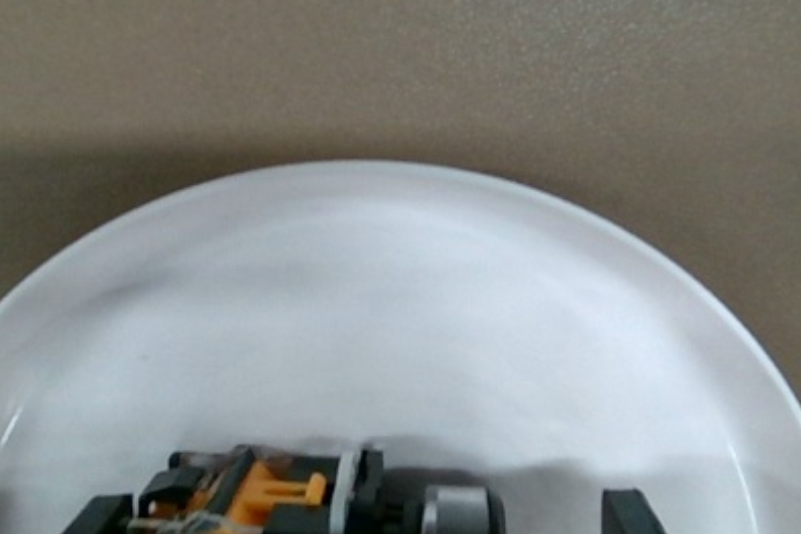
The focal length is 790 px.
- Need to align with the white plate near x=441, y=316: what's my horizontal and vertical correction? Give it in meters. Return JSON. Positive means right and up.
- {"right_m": 0.015, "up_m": 0.042}
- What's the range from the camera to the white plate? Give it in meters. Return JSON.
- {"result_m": 0.153}
